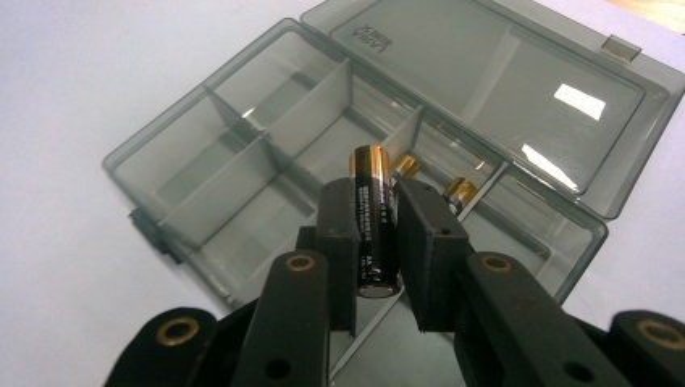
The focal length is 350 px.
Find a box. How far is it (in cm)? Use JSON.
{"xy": [527, 104], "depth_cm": 21.4}
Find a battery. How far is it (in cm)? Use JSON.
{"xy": [459, 192], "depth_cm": 18.0}
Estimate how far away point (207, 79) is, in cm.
18.6
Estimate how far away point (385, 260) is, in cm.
9.4
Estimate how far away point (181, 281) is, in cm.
18.5
